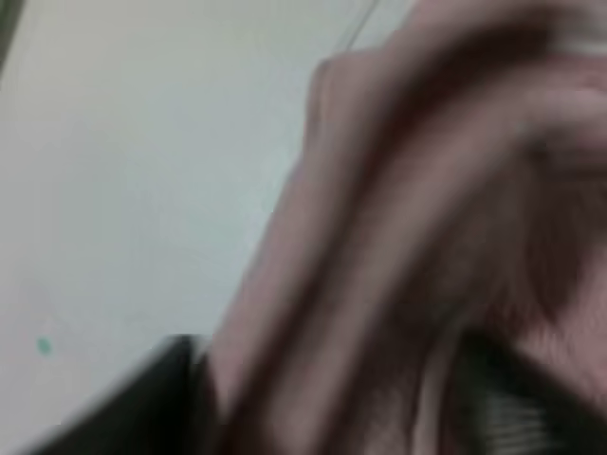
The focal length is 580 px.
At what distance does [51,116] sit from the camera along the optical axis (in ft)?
0.89

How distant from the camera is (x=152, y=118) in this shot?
0.818 feet

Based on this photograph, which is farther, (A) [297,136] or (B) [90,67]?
(B) [90,67]

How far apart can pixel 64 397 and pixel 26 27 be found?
17.7cm

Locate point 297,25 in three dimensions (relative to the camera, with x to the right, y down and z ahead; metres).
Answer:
(-0.004, -0.081, 0.230)

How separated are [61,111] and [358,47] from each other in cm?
14.2

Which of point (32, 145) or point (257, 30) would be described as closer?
point (257, 30)

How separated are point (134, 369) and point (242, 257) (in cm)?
6.2

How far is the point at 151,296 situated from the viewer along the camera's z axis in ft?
0.76

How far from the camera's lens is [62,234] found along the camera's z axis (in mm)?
256

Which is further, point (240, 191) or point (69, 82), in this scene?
point (69, 82)

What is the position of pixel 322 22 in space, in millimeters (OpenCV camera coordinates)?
(6, -80, 225)

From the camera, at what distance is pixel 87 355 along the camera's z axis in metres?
0.24

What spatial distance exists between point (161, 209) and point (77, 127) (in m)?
0.06

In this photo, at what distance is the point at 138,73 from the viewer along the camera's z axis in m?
0.26

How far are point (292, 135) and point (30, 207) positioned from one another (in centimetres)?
13.0

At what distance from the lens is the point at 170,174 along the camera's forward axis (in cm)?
24.1

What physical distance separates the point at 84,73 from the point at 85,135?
0.03 meters

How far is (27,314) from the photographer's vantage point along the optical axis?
254 mm

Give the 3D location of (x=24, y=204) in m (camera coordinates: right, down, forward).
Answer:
(-0.129, -0.011, 0.267)

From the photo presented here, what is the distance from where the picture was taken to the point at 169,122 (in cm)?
24.6
